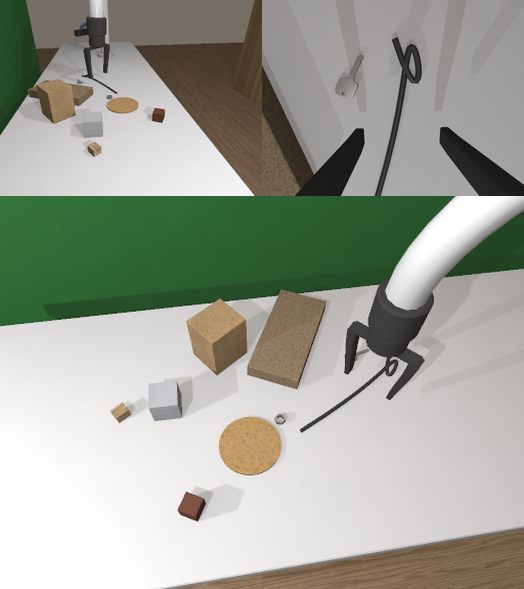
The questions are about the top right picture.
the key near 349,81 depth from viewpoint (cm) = 16.4
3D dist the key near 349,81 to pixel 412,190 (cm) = 14.7
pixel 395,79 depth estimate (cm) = 16.8
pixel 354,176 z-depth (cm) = 18.4
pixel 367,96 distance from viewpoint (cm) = 17.1
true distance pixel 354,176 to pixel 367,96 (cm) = 9.5
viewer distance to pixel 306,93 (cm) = 16.9
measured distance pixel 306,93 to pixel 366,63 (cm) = 7.2
